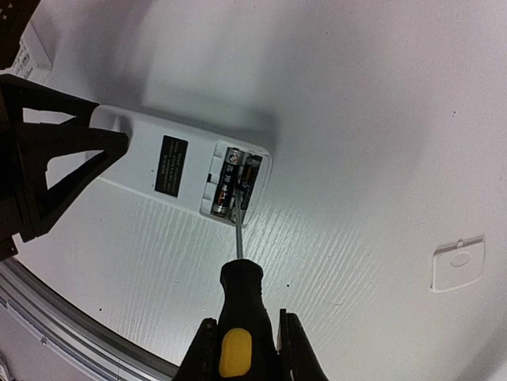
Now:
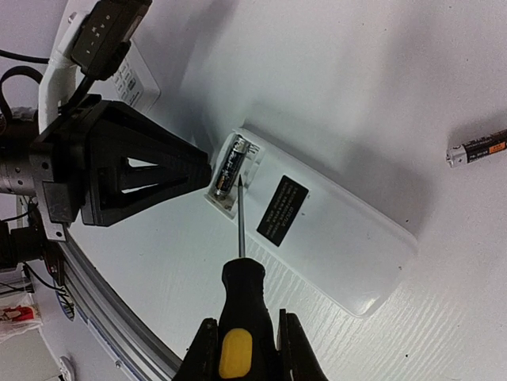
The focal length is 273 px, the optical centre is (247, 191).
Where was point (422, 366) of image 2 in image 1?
[305, 294]
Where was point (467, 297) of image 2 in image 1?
[332, 232]
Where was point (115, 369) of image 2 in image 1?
[41, 347]
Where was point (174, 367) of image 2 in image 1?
[94, 330]
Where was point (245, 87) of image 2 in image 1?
[129, 60]
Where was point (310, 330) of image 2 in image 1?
[202, 271]
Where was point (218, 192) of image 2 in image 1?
moved
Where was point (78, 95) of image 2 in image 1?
moved
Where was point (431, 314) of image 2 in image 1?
[302, 248]
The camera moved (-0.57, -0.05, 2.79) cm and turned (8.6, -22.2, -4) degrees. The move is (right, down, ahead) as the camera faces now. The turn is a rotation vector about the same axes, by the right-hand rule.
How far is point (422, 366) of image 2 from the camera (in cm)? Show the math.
Match in image 1: (305, 294)
Lens distortion: too large to triangulate
Depth ≈ 12.1 cm
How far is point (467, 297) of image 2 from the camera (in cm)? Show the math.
Match in image 1: (332, 232)
Lens distortion: too large to triangulate
Depth ≈ 10.9 cm
